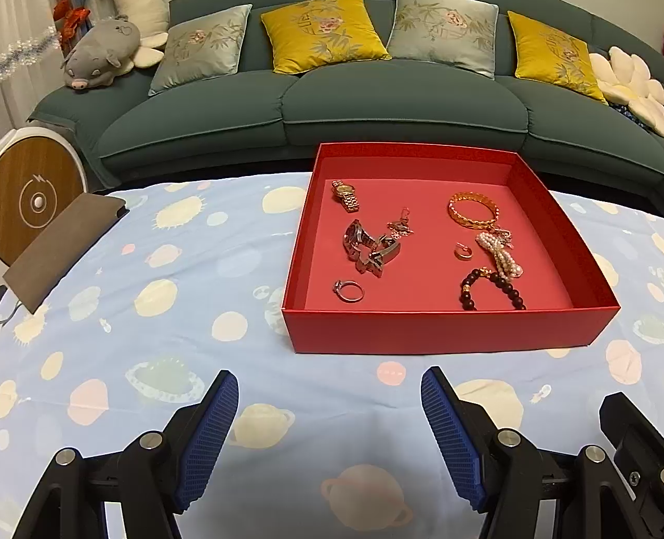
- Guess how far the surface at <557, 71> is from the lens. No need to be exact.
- ~835 mm
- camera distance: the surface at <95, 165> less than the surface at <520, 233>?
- No
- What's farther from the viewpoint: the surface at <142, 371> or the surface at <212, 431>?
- The surface at <142, 371>
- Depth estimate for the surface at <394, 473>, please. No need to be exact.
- ~156 mm
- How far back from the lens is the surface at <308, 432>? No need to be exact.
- ~179 mm
